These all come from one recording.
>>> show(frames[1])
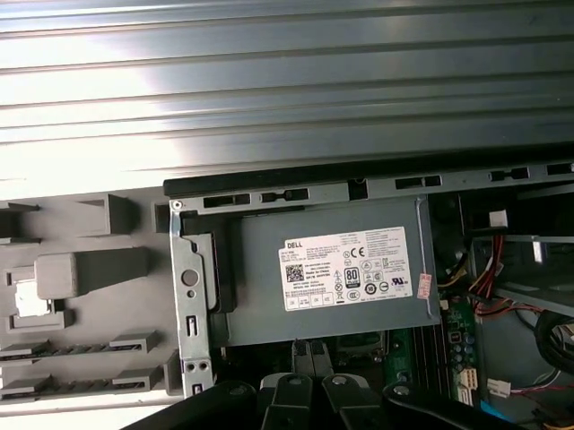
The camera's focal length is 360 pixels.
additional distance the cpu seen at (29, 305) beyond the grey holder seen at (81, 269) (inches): 4.7
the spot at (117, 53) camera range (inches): 14.9
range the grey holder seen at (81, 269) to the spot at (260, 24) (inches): 12.1
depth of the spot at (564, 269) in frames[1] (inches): 14.1
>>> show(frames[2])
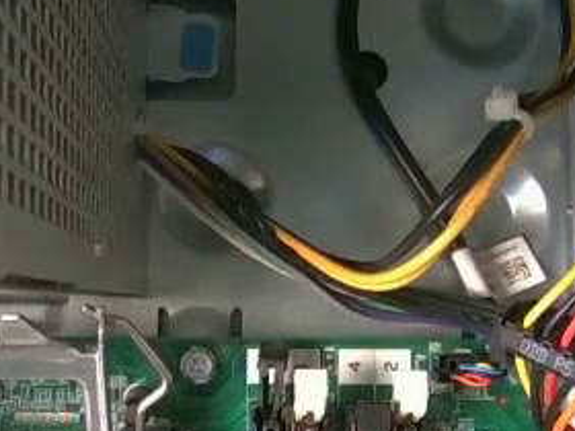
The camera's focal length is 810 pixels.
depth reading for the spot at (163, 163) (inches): 6.7
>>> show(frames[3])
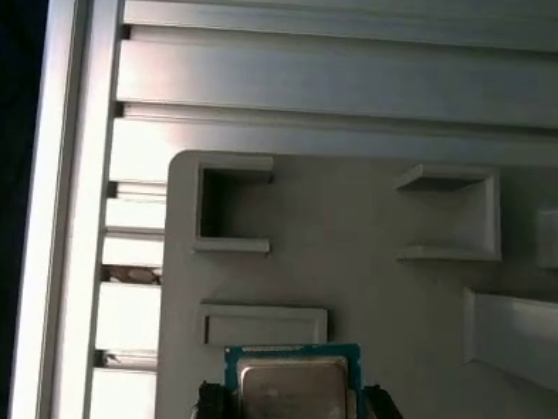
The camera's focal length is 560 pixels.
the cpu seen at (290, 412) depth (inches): 6.0
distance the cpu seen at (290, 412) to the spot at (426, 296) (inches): 5.1
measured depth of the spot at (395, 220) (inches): 10.5
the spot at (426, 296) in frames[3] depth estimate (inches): 10.4
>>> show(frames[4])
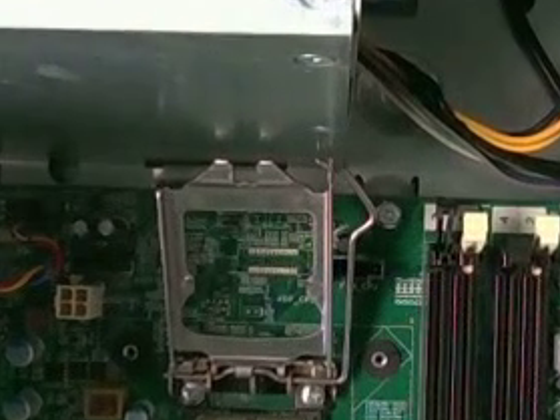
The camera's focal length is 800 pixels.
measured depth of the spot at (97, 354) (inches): 9.5
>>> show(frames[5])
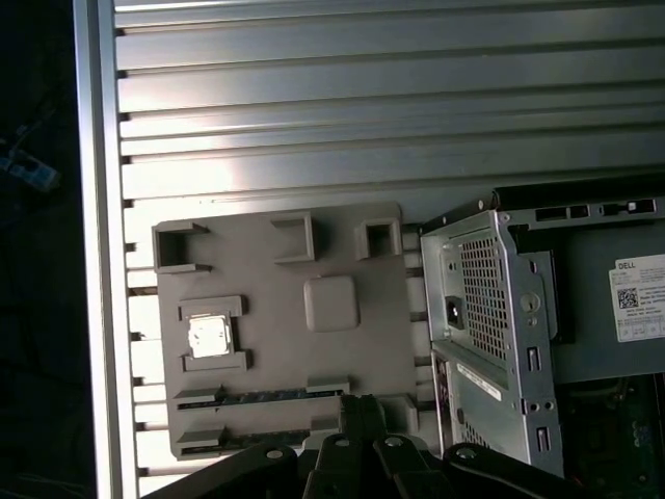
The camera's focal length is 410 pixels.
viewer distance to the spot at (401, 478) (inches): 3.5
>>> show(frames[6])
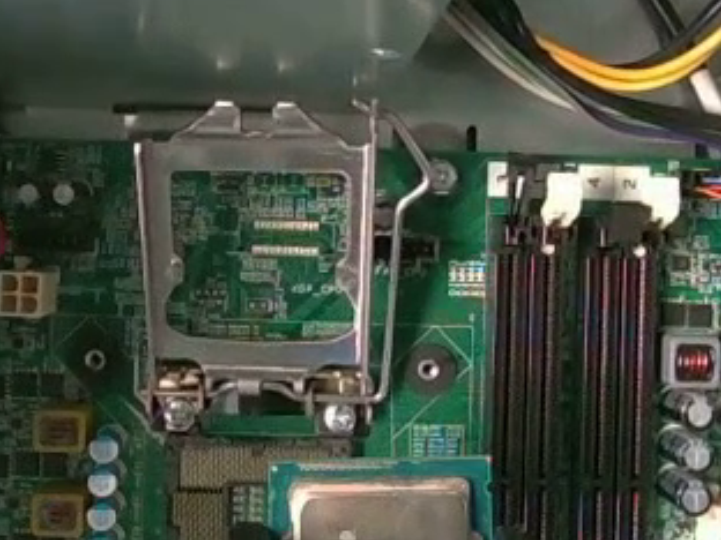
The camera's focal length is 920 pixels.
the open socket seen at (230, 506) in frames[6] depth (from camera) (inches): 8.1
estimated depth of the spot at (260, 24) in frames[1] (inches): 15.0
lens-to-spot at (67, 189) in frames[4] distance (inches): 9.6
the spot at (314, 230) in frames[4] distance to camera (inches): 8.6
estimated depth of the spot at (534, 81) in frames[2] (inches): 8.0
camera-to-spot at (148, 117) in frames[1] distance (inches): 14.9
